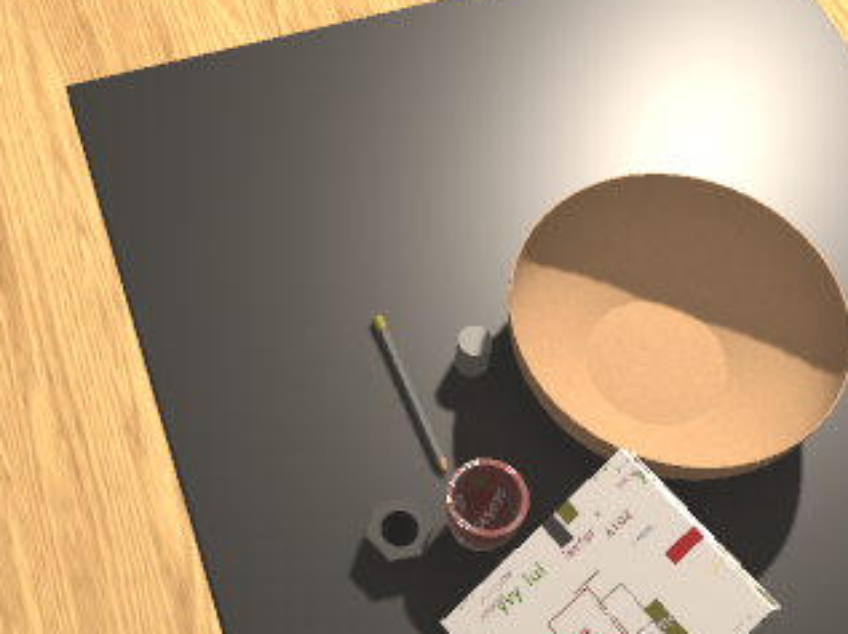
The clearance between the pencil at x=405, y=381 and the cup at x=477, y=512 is 2.2cm.
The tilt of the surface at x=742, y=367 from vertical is 66°.
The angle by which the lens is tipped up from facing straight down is 31°.
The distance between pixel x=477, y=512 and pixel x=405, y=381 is 10.4cm.
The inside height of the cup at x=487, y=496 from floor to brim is 4.8cm.
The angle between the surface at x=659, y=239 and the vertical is 51°.
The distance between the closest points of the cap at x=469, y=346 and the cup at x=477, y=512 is 8.6cm.
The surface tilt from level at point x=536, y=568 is 31°.
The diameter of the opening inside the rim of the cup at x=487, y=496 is 4.4cm.
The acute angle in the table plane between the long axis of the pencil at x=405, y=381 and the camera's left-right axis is 68°.
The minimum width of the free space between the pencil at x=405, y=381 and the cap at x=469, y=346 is 3.4cm.
